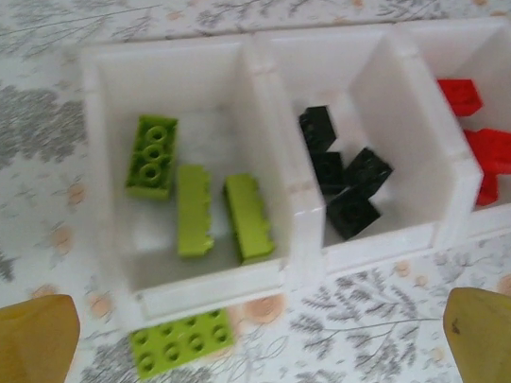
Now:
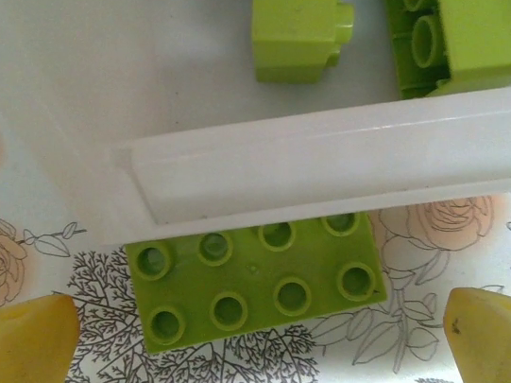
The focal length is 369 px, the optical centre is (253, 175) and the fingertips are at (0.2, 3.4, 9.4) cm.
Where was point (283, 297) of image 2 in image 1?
[193, 346]
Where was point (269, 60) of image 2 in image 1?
[184, 254]
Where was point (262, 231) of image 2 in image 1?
[184, 320]
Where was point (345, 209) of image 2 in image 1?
[213, 307]
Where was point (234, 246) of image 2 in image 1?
[173, 328]
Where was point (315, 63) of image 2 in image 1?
[200, 254]
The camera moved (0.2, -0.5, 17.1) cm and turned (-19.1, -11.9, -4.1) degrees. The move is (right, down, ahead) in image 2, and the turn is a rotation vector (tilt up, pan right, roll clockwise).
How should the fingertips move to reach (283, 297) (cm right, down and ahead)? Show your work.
Same point in image 1: (193, 346)
Lens distortion: small
With the camera's turn undone = (193, 346) rotated by (19.1, 11.9, 4.1) degrees = (266, 209)
Parallax in y = 209 - 297 = -88 px
Pixels from centre = 209 - 175 = 34 px
Depth = (focal length × move down - pixels from centre × move ahead) / parallax = (369 × (-0.5) - 34 × 17.1) / (-88) = (-184.5 - 581.4) / (-88) = -765.9 / (-88) = 8.7 cm
Right of the camera = (x - centre x) × depth / focal length = (283 - 253) × 8.7 / 369 = 0.7 cm
Down from the camera = (y - centre y) × depth / focal length = (297 - 175) × 8.7 / 369 = 2.9 cm
Offset = (right, down, depth) - fingertips = (0.7, 2.9, 8.7) - (0.2, 3.4, 9.4) = (0.5, -0.5, -0.7) cm
Between the fingers? yes
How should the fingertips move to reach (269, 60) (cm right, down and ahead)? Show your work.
Same point in image 1: (184, 254)
Lens distortion: small
With the camera's turn undone = (184, 254) rotated by (19.1, 11.9, 4.1) degrees = (262, 127)
Parallax in y = 127 - 60 = 67 px
Pixels from centre = 127 - 175 = -48 px
Depth = (focal length × move down - pixels from centre × move ahead) / parallax = (369 × (-0.5) - (-48) × 17.1) / 67 = (-184.5 - (-820.8)) / 67 = 636.3 / 67 = 9.5 cm
Right of the camera = (x - centre x) × depth / focal length = (269 - 253) × 9.5 / 369 = 0.4 cm
Down from the camera = (y - centre y) × depth / focal length = (60 - 175) × 9.5 / 369 = -3.0 cm
Offset = (right, down, depth) - fingertips = (0.4, -3.0, 9.5) - (0.2, 3.4, 9.4) = (0.2, -6.4, 0.1) cm
Between the fingers? no
